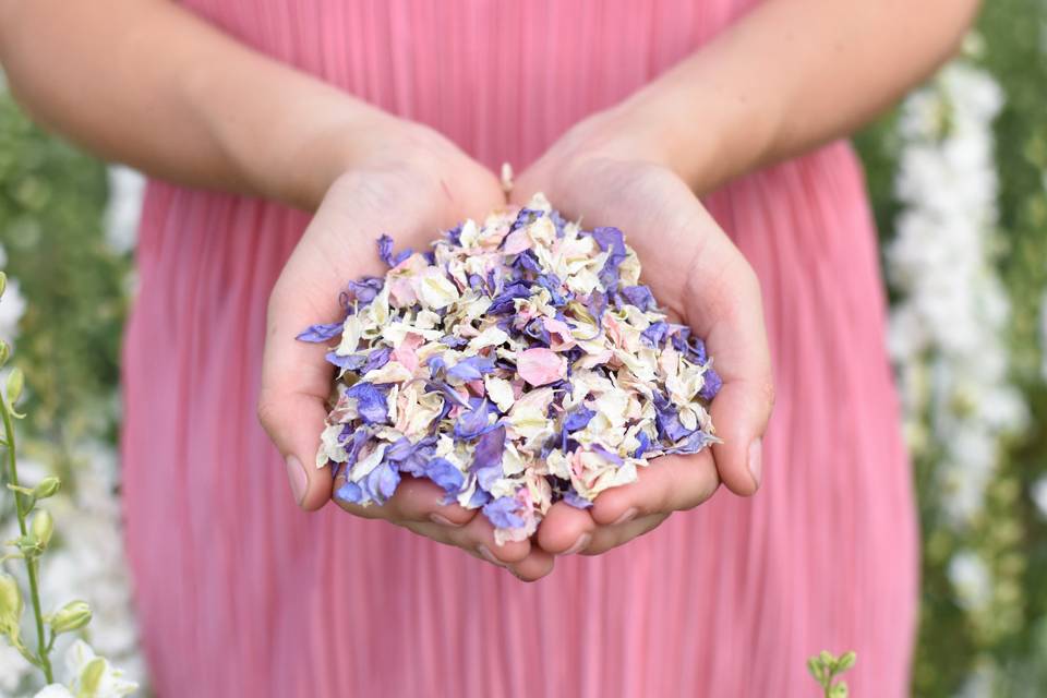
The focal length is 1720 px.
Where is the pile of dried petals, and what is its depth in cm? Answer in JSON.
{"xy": [510, 371], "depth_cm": 60.1}
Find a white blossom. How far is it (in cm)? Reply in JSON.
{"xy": [952, 285], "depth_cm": 102.8}
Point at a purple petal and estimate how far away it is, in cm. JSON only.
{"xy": [489, 457], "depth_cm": 56.4}
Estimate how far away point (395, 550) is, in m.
0.64
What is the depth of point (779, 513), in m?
0.67
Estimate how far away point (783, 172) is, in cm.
67.5
